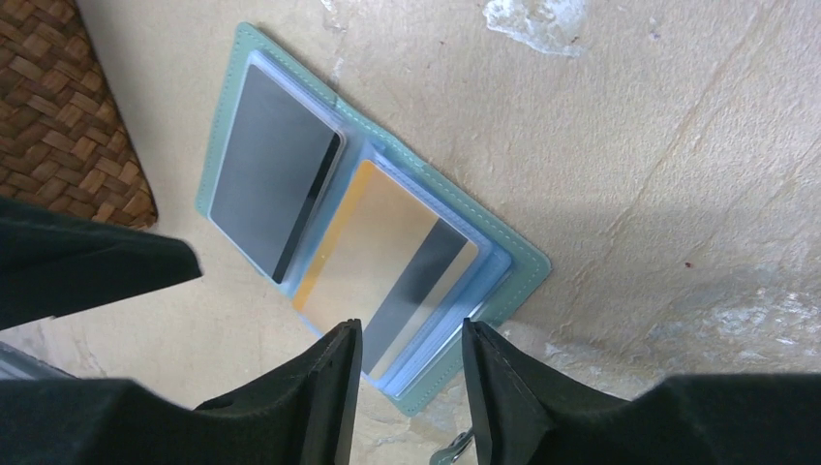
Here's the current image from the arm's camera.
**From the gripper's fingertips, which is farther away: the woven basket seen at x=70, y=164 or the card holder seen at x=486, y=266?**
woven basket

**is the credit card seen at x=394, y=256 down or up from the woven basket seen at x=70, y=164 in the frame**
down

**quick one: does the credit card seen at x=394, y=256 move right or left to get to the woven basket seen at x=70, y=164?**
left

**Would the fingertips undershoot the credit card seen at x=394, y=256 if the gripper advanced 3 in?**
No

